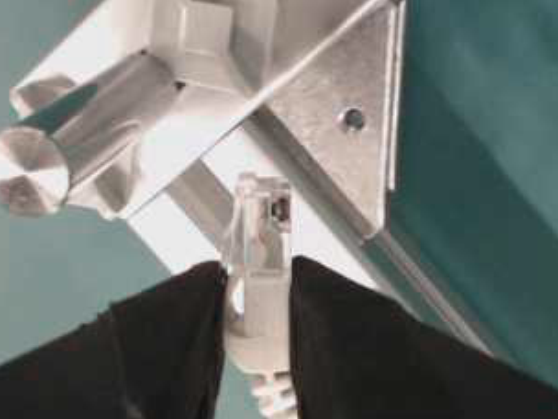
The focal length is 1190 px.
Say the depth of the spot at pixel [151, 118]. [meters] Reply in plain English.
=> The spot at pixel [151, 118] has a depth from the camera of 0.180 m.
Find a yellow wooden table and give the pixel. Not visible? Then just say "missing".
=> missing
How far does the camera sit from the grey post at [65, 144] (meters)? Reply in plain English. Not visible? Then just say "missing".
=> The distance from the camera to the grey post at [65, 144] is 0.147 m.
